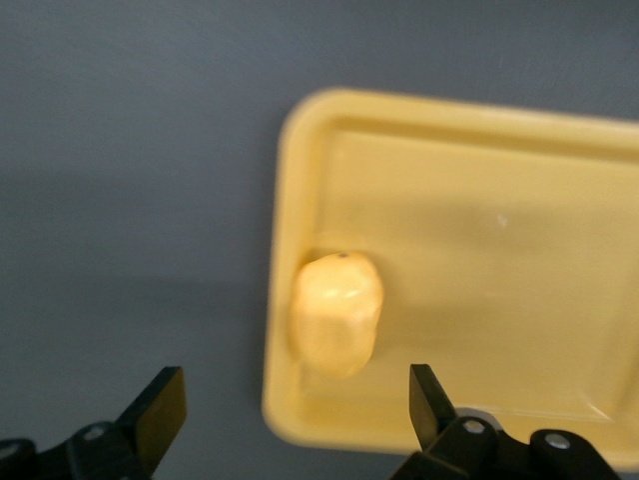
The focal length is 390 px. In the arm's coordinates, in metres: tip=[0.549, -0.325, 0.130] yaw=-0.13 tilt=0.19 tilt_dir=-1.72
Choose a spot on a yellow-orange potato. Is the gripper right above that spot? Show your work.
Yellow-orange potato: pixel (336, 314)
Going straight down, the gripper lands at: (306, 300)
Gap right in the image ~ 0.019 m
Gap up in the image ~ -0.009 m
Image right, in the arm's axes = (cos(yaw), sin(yaw)) = (cos(-0.13), sin(-0.13)) = (0.992, -0.130)
Image up, in the arm's axes = (-sin(yaw), cos(yaw)) = (0.130, 0.992)
Move = gap right * image right + gap up * image up = 0.019 * (0.992, -0.130) + (-0.009) * (0.130, 0.992) = (0.018, -0.011) m
Goal = tip + move = (0.549, -0.325) + (0.018, -0.011) = (0.567, -0.336) m
Distance to move = sqrt(0.018**2 + (-0.011)**2) = 0.021 m
Lined up (within 0.02 m)? 0.021 >= 0.02, so no
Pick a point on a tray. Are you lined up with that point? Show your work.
Tray: pixel (520, 299)
Going straight down, the gripper lands at: (306, 300)
Gap right in the image ~ 0.165 m
Gap up in the image ~ -0.024 m
Image right, in the arm's axes = (cos(yaw), sin(yaw)) = (cos(-0.13), sin(-0.13)) = (0.992, -0.130)
Image up, in the arm's axes = (-sin(yaw), cos(yaw)) = (0.130, 0.992)
Move = gap right * image right + gap up * image up = 0.165 * (0.992, -0.130) + (-0.024) * (0.130, 0.992) = (0.161, -0.045) m
Goal = tip + move = (0.549, -0.325) + (0.161, -0.045) = (0.710, -0.370) m
Distance to move = sqrt(0.161**2 + (-0.045)**2) = 0.167 m
Lined up (within 0.02 m)? 0.167 >= 0.02, so no
